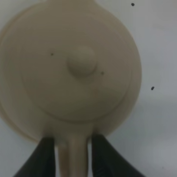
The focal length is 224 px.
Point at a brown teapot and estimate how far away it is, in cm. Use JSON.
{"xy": [65, 70], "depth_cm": 16.3}
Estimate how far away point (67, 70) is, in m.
0.163
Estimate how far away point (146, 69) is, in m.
0.196
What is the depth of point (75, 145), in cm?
15.9
